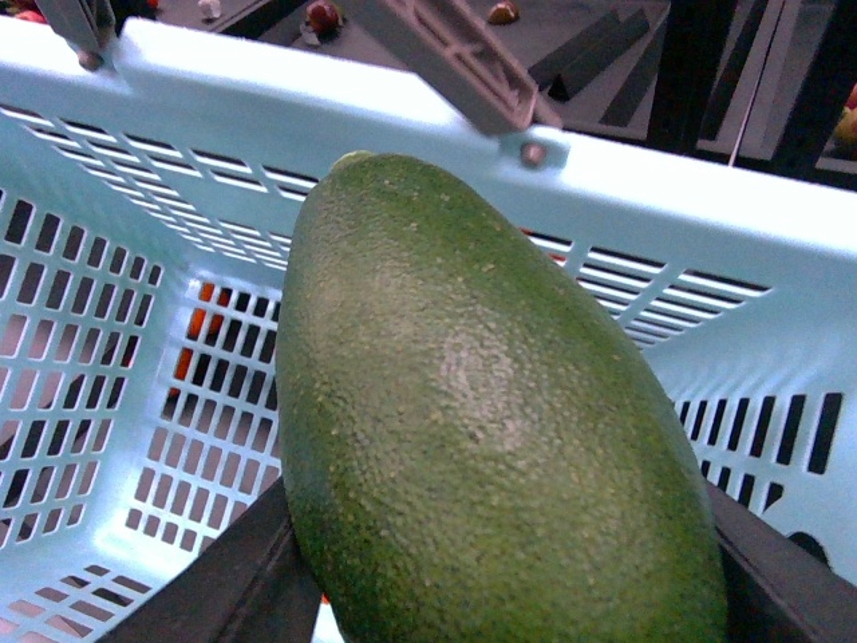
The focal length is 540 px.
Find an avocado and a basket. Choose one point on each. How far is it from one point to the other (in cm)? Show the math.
Avocado: pixel (492, 478), depth ~ 5.8 cm
Basket: pixel (158, 173), depth ~ 22.7 cm
Gap across the image ~ 14.8 cm
Depth gap = 22.7 - 5.8 = 16.9 cm
Total distance = sqrt(gap across the image**2 + depth gap**2) = sqrt(14.8**2 + 16.9**2) = 22.5 cm
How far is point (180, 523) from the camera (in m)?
0.355
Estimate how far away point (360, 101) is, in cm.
14.5
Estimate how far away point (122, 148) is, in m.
0.208
